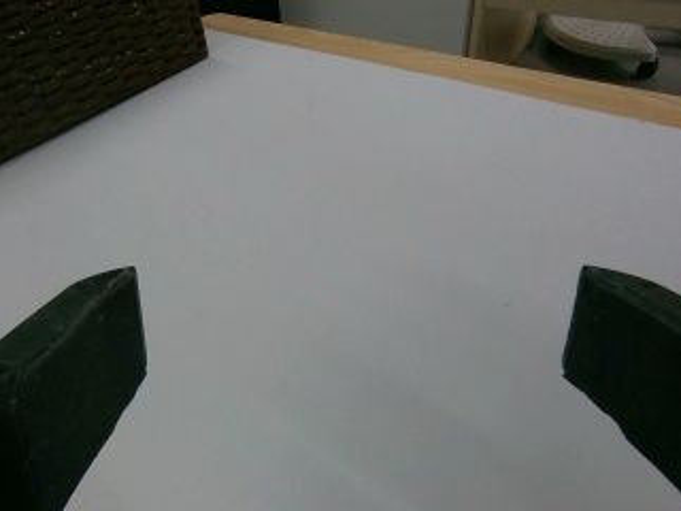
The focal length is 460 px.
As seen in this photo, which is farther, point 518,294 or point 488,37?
point 488,37

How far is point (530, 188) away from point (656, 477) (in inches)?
7.28

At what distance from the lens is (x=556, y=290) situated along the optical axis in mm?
255

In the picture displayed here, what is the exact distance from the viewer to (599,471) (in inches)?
7.46

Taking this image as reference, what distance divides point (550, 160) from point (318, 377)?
0.232m

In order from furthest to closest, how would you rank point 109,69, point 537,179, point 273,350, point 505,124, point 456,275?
point 109,69
point 505,124
point 537,179
point 456,275
point 273,350

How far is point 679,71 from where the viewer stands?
161.0 cm

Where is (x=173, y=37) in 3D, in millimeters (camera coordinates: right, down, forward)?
(-176, -229, 473)

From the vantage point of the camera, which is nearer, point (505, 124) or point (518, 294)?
point (518, 294)

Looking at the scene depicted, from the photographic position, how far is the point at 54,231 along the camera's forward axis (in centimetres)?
31.6

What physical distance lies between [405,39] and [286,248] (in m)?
1.469

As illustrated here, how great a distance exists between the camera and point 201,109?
1.409 ft

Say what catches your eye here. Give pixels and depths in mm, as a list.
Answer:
- basket wall (22,86): 373 mm

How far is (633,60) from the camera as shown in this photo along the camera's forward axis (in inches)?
61.92

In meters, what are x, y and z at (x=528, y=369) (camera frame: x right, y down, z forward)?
(0.088, 0.054, 0.223)

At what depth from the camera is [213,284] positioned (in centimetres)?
27.3

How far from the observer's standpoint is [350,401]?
0.216 m

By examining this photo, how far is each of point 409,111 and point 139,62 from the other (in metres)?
0.276
